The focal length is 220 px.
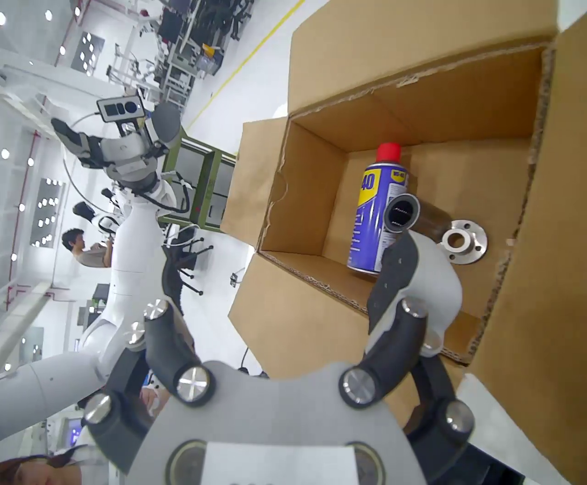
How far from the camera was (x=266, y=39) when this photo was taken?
2.357 metres

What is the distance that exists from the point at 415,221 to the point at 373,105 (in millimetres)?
151

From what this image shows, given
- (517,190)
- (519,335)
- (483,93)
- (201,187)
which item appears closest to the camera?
(519,335)

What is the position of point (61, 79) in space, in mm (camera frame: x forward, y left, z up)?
(3719, 4366, 3001)

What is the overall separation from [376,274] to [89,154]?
42.0 cm

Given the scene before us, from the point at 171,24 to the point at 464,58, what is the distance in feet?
15.044

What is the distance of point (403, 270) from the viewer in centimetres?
8.2

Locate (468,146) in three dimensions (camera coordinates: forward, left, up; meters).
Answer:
(0.274, -0.242, 0.118)

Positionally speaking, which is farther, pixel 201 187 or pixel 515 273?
pixel 201 187

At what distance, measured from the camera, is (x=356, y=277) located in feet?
1.064

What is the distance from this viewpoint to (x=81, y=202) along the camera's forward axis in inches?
87.68

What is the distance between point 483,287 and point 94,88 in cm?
633.7

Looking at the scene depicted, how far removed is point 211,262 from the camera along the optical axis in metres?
2.466

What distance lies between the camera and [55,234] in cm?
453.8

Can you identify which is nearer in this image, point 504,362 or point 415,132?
point 504,362

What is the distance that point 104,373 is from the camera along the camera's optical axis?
0.343 metres

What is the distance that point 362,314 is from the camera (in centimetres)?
20.3

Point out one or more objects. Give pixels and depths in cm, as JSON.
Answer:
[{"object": "dark metal cylinder", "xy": [405, 213], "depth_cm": 28.2}, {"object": "silver flange", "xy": [460, 240], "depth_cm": 27.2}, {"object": "can", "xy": [373, 215], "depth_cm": 31.1}, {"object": "red cap", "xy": [388, 150], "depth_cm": 32.5}]
